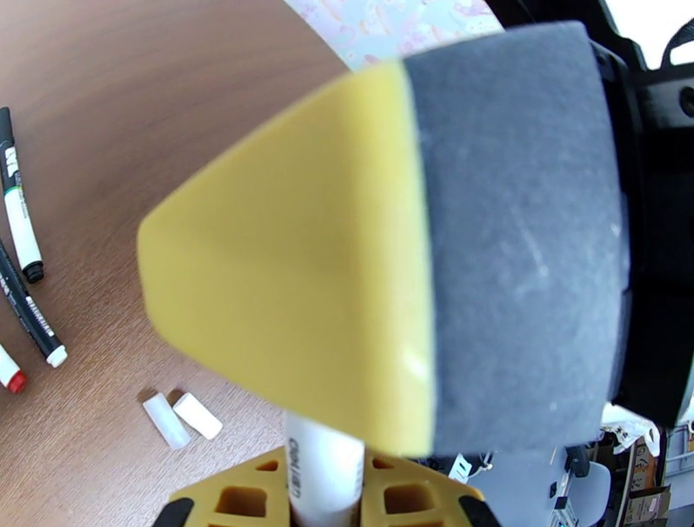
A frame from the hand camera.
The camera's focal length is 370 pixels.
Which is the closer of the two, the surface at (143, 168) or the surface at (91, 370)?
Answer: the surface at (91, 370)
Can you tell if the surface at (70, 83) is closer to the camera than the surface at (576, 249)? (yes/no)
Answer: No
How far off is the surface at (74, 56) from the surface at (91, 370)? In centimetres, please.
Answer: Around 27.1 centimetres, point to point.
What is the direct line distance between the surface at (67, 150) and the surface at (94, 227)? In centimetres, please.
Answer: Straight line: 6.9 centimetres.
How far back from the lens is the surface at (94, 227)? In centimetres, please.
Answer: 20.3 centimetres or so.
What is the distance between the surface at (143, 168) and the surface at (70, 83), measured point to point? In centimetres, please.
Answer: roughly 11.6 centimetres
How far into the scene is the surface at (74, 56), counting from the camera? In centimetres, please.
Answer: Roughly 21.1 centimetres.
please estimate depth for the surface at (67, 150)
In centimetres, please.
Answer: About 19.9 centimetres from the camera.
